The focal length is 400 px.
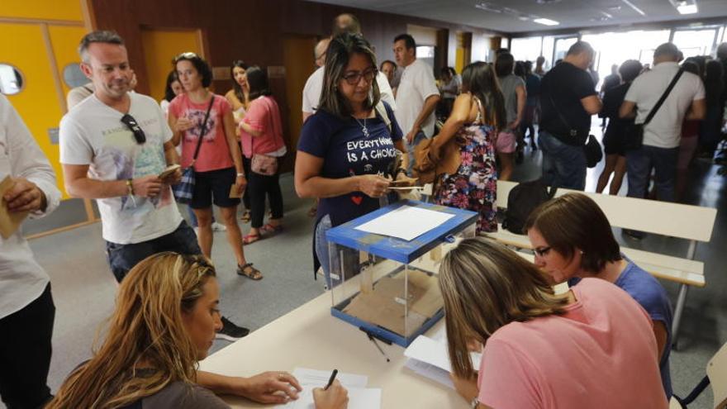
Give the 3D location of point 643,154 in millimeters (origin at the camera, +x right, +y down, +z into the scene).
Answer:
(2399, -432, 3400)

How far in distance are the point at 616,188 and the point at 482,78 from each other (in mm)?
2466

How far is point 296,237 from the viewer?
3.87 metres

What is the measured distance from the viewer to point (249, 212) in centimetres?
447

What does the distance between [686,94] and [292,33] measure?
5.07 metres

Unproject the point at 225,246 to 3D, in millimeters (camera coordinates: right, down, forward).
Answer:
(-1277, 389, 3656)

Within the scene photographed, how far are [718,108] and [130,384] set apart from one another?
18.0 feet

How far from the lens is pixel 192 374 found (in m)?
0.82

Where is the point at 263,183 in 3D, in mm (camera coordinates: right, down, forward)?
(-944, -194, 3727)

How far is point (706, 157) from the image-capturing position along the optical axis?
5867mm

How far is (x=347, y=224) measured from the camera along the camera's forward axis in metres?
1.30

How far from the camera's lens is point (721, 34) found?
378 inches

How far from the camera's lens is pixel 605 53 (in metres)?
11.3

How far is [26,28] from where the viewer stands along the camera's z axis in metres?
3.74

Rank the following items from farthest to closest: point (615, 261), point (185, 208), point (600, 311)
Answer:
point (185, 208) → point (615, 261) → point (600, 311)

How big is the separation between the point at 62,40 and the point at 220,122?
263 cm

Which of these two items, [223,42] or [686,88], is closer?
[686,88]

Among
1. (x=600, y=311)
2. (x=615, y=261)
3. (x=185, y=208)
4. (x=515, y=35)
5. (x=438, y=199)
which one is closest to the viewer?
(x=600, y=311)

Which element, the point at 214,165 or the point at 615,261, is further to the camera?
the point at 214,165

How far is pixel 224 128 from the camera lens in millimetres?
2709

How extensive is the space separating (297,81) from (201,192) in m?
4.31

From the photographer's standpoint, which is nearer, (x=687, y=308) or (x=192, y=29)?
(x=687, y=308)

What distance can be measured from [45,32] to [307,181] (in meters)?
4.01
